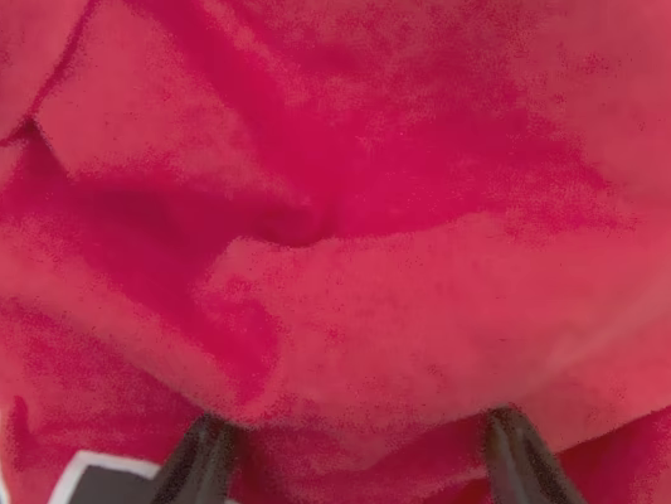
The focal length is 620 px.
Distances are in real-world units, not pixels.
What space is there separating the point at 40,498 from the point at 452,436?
0.067 m

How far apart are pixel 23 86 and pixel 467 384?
8.3 centimetres

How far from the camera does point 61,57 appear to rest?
4.06 inches

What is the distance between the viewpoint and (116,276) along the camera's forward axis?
97 millimetres

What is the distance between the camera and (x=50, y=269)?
3.79 inches

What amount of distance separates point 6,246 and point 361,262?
0.179 feet

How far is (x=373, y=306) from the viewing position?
0.304ft

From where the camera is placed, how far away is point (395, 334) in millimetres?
91

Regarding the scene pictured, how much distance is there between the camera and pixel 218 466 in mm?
91

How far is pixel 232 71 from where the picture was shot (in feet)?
0.338

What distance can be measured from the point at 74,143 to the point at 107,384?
3.8cm

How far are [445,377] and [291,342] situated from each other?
0.023m

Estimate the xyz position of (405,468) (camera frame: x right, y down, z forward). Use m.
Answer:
(0.012, 0.037, 0.104)

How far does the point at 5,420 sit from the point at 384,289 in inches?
2.49

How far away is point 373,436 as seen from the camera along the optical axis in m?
0.096

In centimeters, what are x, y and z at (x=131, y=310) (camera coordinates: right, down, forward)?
(-3.1, 0.9, 9.4)

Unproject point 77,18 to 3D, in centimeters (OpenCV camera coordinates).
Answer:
(-3.9, -3.5, 10.2)

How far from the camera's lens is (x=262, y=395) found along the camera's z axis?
0.300 feet
